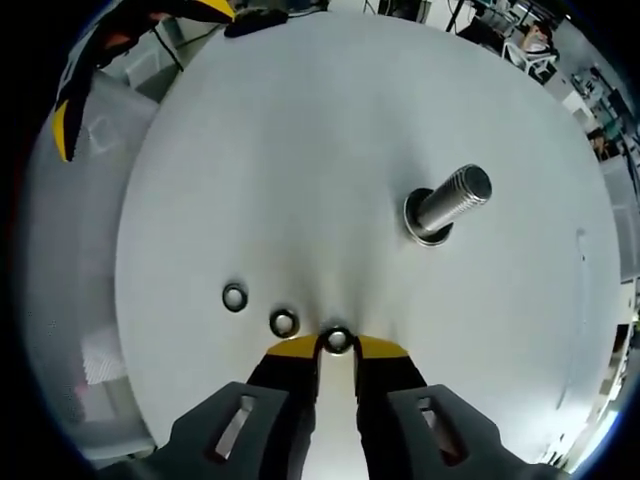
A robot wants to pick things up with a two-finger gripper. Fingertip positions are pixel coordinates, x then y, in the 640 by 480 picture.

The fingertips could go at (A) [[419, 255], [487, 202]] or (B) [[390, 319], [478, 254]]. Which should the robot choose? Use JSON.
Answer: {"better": "A", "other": "misses"}

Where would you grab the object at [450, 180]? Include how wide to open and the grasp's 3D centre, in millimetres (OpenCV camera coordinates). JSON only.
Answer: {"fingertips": [[411, 158], [477, 252]], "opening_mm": 63, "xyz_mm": [63, -22, 100]}

